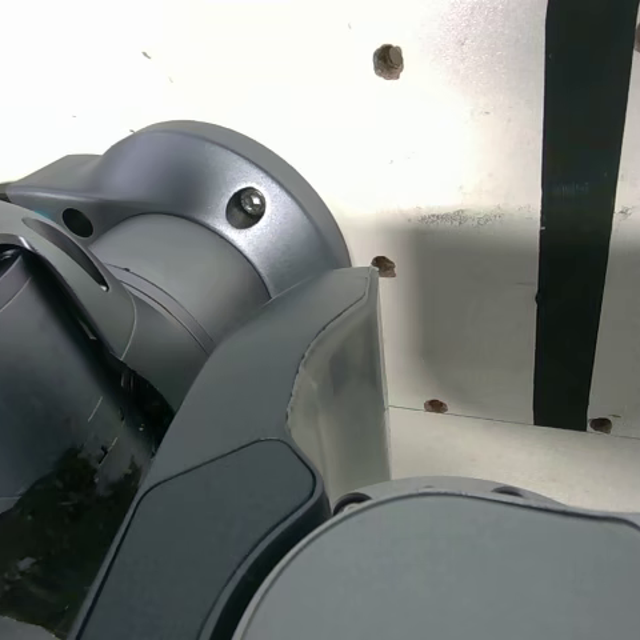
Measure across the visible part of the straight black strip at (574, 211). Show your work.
Physical span: about 2.0 cm
Opposite edges: (541, 207), (613, 216)
Apparent span = sqrt((613 - 541)^2 + (216 - 207)^2) = 73 px
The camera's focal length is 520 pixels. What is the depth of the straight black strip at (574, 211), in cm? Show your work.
Distance from the camera = focal length * physical span / apparent span = 520 * 2.0 / 73 = 14.2 cm
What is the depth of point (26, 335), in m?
0.102
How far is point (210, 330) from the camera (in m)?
0.149
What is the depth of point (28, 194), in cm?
17.3
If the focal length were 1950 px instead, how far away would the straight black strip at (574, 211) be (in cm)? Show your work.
Distance from the camera = focal length * physical span / apparent span = 1950 * 2.0 / 73 = 53.4 cm
